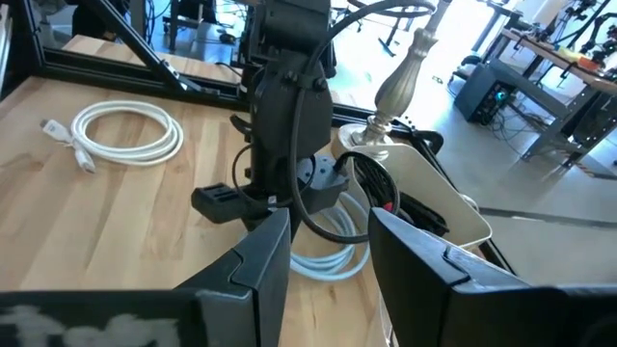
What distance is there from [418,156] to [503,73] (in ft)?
10.92

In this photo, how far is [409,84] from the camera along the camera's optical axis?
0.50m

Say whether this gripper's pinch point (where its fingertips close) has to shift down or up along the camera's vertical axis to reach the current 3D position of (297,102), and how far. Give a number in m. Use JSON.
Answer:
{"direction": "up", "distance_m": 0.070}

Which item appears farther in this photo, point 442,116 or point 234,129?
point 442,116

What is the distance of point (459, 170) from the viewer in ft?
8.35

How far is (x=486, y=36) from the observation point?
3911 mm

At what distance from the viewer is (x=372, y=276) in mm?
403

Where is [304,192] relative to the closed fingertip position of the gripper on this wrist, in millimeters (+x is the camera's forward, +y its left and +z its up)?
(175, 13, 0)

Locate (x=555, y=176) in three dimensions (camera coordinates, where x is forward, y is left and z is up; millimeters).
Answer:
(2966, -2376, -51)

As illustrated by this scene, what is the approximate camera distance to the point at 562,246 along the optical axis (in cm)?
214.2

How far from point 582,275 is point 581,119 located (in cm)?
167.7

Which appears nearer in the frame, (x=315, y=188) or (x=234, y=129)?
(x=315, y=188)

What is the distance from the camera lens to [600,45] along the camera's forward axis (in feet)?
10.05

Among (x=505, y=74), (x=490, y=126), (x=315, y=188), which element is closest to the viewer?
(x=315, y=188)

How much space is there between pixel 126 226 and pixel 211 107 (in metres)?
0.29

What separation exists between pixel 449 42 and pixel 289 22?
15.662 ft

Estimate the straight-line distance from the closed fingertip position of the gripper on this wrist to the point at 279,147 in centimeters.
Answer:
14.8

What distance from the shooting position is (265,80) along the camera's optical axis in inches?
9.48

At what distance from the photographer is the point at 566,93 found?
2853 millimetres

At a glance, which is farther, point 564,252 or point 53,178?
point 564,252

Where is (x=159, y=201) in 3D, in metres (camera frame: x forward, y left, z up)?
(0.393, 0.185, -0.038)

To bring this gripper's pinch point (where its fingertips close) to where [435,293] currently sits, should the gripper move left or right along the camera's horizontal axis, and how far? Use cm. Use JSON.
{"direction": "right", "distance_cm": 1.7}

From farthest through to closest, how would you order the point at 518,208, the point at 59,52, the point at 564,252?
1. the point at 518,208
2. the point at 564,252
3. the point at 59,52

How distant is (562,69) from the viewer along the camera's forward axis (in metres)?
2.96

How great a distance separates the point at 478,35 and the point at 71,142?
4.73m

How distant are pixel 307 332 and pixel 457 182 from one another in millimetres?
2371

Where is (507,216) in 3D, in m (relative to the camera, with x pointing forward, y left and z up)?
(2.230, -1.436, -0.321)
